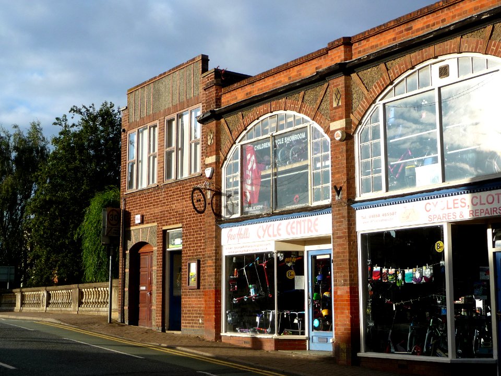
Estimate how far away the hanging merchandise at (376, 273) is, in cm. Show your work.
Opposite edges: (376, 266), (375, 280)
Actual span ≈ 29.9 cm
Span in pixels = √((376 - 375)² + (280 - 266)²) = 14 px
Focal length ≈ 610 px
Distance = focal length · actual span / span in pixels = 610 · 29.9 / 14 = 1302.8 cm
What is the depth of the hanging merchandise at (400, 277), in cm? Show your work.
Opposite edges: (402, 269), (399, 286)
Actual span ≈ 34.7 cm
Span in pixels = √((402 - 399)² + (286 - 269)²) = 17 px
Distance = focal length · actual span / span in pixels = 610 · 34.7 / 17 = 1245.1 cm
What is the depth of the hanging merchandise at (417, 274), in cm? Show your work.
Opposite edges: (417, 267), (417, 283)
Actual span ≈ 31.7 cm
Span in pixels = 283 - 267 = 16 px
Distance = focal length · actual span / span in pixels = 610 · 31.7 / 16 = 1208.6 cm
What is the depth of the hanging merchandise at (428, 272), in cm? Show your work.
Opposite edges: (427, 265), (427, 282)
Actual span ≈ 33.2 cm
Span in pixels = 282 - 265 = 17 px
Distance = focal length · actual span / span in pixels = 610 · 33.2 / 17 = 1191.3 cm
